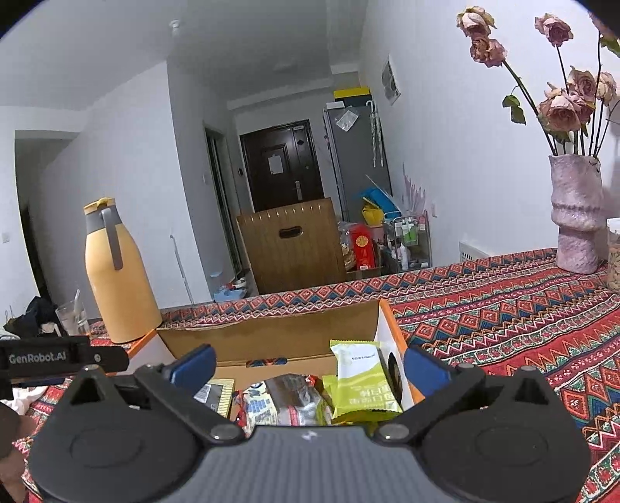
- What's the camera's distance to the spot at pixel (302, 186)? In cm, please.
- 462.0 cm from the camera.
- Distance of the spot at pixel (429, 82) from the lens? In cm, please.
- That's 119.2 cm.
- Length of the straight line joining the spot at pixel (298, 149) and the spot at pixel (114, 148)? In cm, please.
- Around 292.6 cm, point to point.
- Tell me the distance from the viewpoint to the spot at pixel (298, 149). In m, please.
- It's 4.417 m away.
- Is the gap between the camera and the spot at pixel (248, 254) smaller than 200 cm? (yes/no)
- Yes.
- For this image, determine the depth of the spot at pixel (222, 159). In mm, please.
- Somewhere near 3729 mm.
